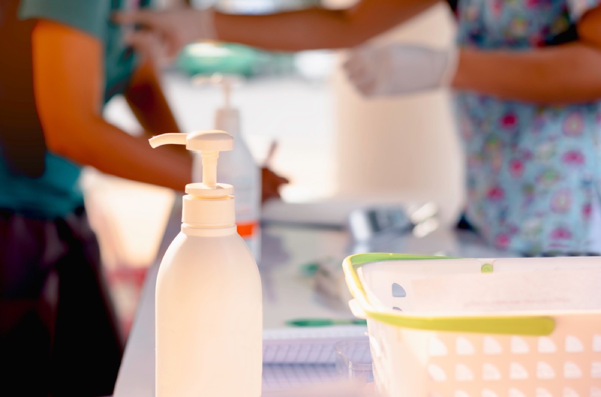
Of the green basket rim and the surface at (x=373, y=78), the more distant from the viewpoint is the surface at (x=373, y=78).
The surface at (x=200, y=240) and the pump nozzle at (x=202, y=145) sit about 6.8 cm from each other.
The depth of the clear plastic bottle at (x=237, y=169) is 103.0 cm.
